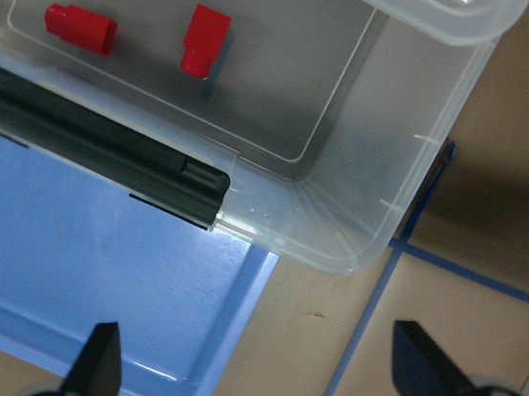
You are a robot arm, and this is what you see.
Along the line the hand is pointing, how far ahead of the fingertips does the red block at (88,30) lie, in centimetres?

23.7 cm

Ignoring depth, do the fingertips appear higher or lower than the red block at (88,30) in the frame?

lower

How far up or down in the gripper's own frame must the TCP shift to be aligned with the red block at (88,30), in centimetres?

15.1 cm up

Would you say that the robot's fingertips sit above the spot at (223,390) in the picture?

yes

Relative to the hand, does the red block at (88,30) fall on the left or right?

left

